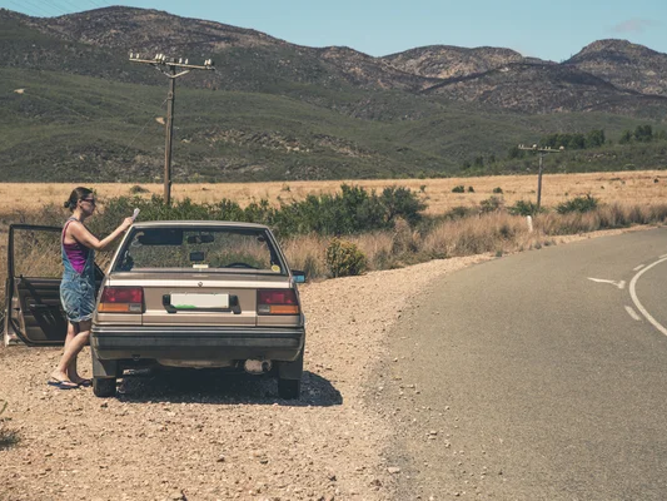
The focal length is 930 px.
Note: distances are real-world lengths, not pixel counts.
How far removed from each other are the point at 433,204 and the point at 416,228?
97.4ft

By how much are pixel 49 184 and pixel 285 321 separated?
73.8 metres

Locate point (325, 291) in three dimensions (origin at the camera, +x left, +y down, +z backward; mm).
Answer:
(148, 798, -18328)

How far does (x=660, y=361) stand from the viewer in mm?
11065

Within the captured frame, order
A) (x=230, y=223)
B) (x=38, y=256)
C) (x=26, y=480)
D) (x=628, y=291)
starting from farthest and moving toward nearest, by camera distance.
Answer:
(x=628, y=291)
(x=38, y=256)
(x=230, y=223)
(x=26, y=480)

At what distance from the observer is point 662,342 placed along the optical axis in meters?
12.5

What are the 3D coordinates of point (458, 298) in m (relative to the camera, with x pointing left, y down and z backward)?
(-2.24, 0.86, -16.74)

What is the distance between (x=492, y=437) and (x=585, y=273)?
1505 centimetres

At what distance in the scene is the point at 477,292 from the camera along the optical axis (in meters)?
17.7

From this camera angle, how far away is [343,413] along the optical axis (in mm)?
8142

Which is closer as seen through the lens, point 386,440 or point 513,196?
point 386,440

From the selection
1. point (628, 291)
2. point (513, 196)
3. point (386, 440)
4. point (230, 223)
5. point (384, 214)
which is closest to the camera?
point (386, 440)

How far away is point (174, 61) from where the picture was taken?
30.1 m

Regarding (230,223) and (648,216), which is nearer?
(230,223)

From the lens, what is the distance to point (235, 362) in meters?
7.94

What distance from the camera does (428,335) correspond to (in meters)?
12.8

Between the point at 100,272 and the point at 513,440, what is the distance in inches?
179

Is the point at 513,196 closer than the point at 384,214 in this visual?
No

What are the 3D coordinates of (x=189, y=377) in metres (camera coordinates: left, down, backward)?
(1.49, 1.32, -9.66)

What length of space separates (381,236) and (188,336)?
19500 mm

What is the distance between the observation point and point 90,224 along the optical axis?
75.6 ft

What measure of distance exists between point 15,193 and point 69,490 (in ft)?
204

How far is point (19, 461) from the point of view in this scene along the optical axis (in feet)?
19.6
